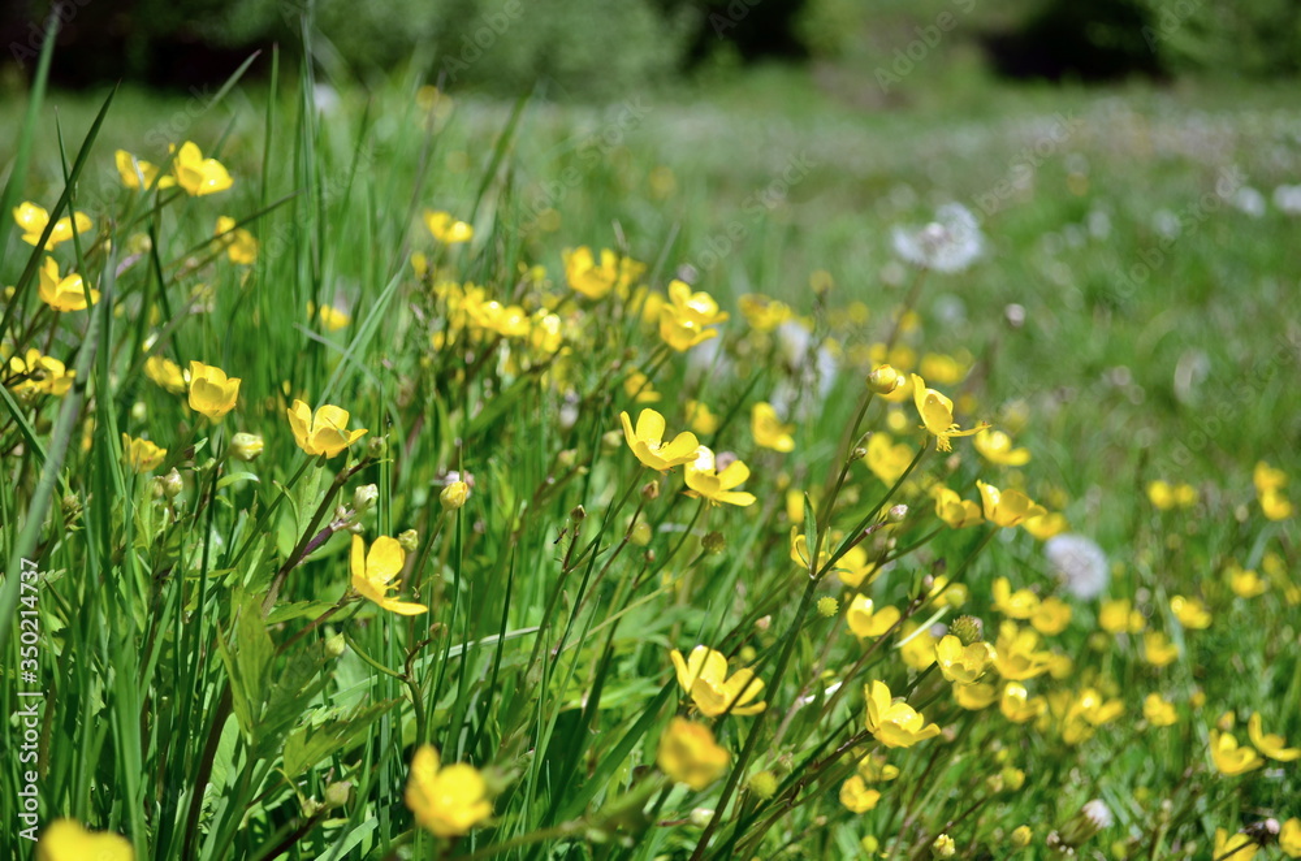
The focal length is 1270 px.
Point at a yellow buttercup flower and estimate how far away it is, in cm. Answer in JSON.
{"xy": [445, 795], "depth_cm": 33.4}
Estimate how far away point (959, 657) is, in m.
0.466
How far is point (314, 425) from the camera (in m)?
0.459
